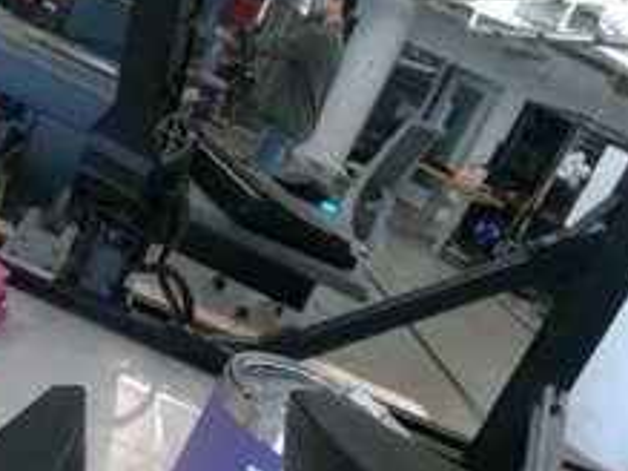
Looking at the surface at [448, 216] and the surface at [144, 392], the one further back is the surface at [448, 216].
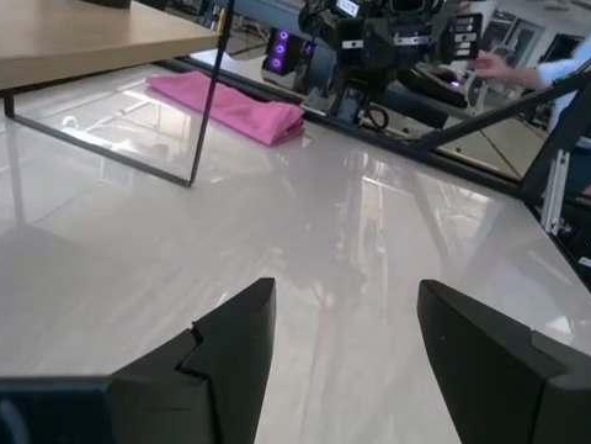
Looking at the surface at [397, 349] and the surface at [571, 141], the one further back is the surface at [571, 141].
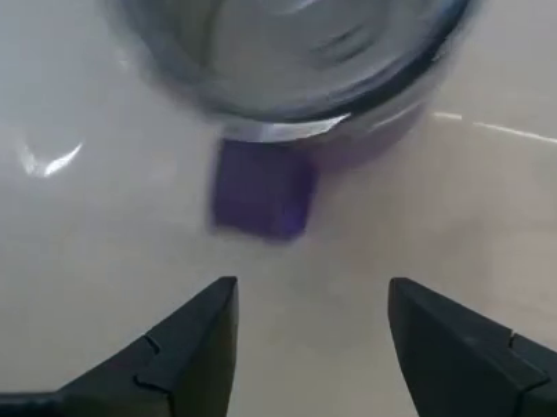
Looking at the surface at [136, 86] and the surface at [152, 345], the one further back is the surface at [136, 86].
